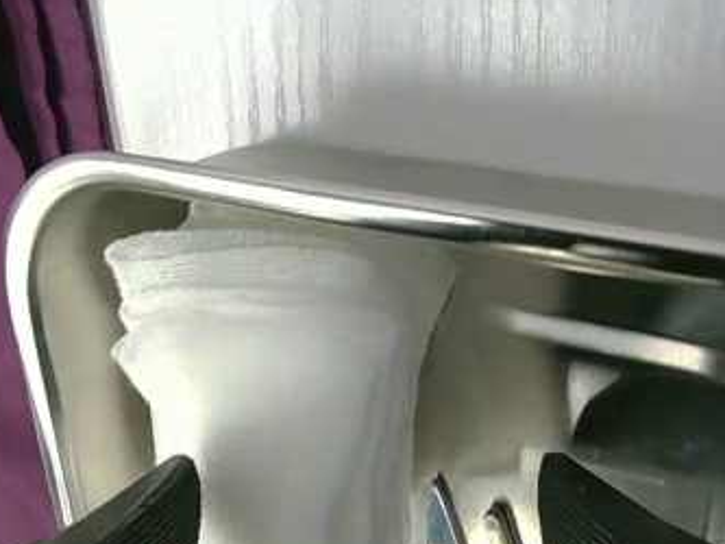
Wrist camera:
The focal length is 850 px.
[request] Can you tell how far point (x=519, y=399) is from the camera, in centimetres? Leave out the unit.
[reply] 15.5
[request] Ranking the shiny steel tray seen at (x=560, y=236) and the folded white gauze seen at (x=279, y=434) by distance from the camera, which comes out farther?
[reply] folded white gauze
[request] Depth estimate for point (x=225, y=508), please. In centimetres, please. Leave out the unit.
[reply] 13.8
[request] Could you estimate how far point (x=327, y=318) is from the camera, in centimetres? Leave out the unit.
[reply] 13.1
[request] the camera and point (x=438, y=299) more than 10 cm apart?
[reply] Yes.
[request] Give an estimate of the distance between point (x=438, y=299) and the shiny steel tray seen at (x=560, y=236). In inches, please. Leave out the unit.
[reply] 2.2
